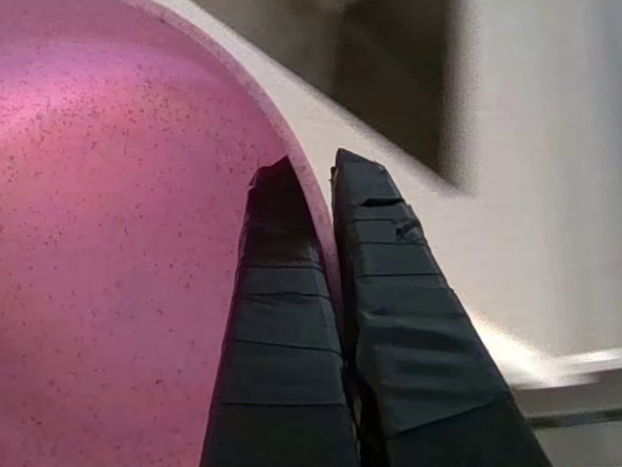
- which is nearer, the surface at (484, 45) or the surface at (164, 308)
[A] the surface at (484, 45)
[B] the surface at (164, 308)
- B
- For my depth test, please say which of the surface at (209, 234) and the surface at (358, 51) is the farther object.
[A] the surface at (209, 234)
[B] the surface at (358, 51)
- B
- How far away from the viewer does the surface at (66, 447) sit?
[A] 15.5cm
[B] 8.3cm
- A
